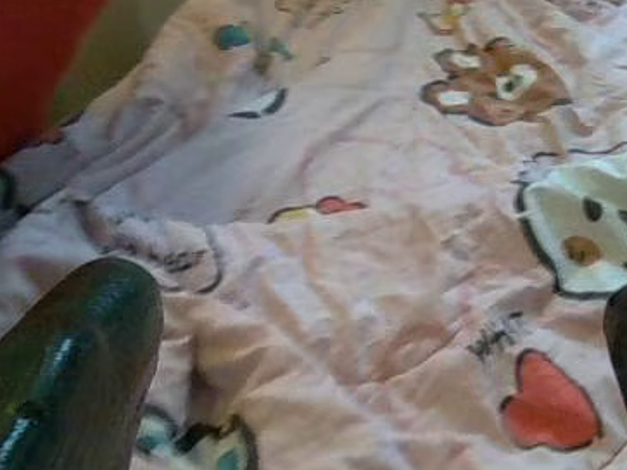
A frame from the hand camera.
**Ignoring the half of the frame that the red heart is missing from, which half remains to look at, left or right?**
right

**With the gripper at the image centre, which of its sides is less likely to bump the red heart, right or left?**
left

